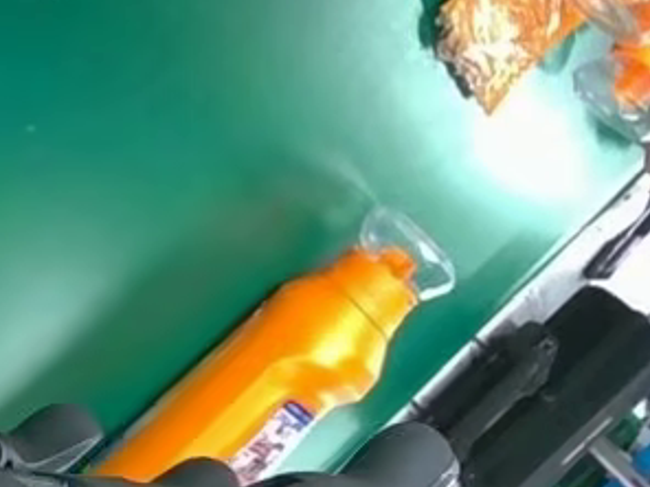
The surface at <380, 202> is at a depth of 55 centimetres.
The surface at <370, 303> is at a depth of 51 centimetres.
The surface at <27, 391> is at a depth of 44 centimetres.
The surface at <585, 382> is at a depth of 93 centimetres.
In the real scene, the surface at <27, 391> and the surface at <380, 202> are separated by 23 centimetres, point to point.
